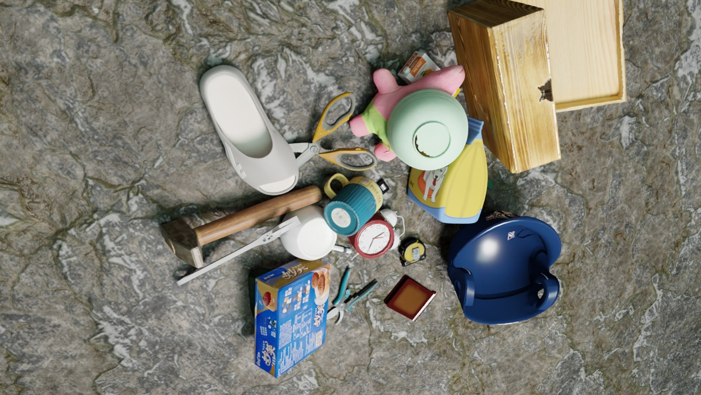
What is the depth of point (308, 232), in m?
0.979
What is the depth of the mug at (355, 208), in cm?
99.3
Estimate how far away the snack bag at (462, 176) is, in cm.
102.4
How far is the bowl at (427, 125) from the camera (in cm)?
89.8
